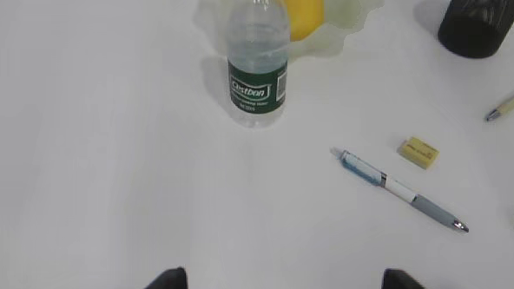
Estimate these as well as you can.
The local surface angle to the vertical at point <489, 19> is 0 degrees.
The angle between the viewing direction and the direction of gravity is 40 degrees.
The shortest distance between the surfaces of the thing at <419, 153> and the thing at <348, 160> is 0.035m.
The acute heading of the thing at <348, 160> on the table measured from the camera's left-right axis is 42 degrees.
